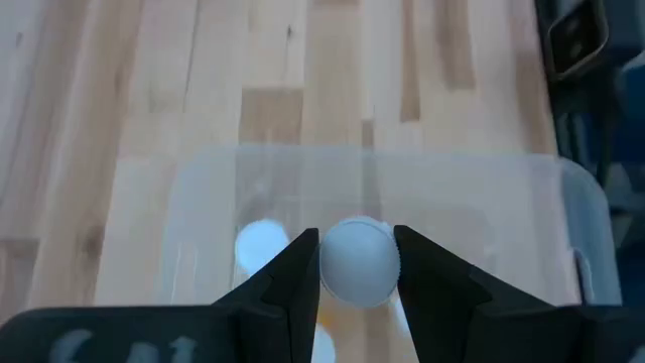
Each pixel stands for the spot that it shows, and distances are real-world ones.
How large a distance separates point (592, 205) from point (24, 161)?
405 millimetres

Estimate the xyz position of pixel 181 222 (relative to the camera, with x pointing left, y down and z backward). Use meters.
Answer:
(0.100, 0.026, -0.226)

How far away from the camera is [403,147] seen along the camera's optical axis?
237 millimetres

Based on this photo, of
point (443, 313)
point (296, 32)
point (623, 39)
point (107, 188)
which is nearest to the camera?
point (443, 313)

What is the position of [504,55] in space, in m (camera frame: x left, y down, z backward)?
(-0.141, -0.101, -0.254)

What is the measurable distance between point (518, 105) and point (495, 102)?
0.057ft

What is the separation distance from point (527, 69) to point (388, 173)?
0.140 metres

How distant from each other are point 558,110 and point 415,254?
0.231 metres

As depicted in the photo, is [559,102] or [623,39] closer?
[623,39]

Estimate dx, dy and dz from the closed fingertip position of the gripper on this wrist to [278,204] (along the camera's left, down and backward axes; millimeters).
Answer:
(43, -6, -118)

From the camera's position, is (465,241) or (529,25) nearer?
(465,241)

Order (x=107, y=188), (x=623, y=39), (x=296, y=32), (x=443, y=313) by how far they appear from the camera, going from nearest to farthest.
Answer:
(x=443, y=313), (x=623, y=39), (x=107, y=188), (x=296, y=32)

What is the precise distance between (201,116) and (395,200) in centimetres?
15.6

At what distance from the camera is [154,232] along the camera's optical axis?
0.224 m

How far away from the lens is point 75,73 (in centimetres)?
25.2

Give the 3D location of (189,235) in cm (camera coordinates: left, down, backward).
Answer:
(9.3, 3.5, -22.4)

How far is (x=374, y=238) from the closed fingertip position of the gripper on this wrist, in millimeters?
13

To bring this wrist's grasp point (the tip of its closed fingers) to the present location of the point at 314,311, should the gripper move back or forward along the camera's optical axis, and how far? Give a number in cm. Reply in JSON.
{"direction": "back", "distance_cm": 2.2}

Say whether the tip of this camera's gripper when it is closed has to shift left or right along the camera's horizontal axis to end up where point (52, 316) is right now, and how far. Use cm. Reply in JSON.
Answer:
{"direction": "left", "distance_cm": 4.0}

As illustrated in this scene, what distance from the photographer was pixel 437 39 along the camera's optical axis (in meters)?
0.258

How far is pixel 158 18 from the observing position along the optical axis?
263 mm

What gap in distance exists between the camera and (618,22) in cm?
19.6

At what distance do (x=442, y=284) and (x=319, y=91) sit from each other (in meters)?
0.204

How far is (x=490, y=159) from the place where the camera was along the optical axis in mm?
235

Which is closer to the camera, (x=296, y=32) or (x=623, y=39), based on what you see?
(x=623, y=39)

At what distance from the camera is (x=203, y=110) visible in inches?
9.63

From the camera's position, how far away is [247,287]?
6.6cm
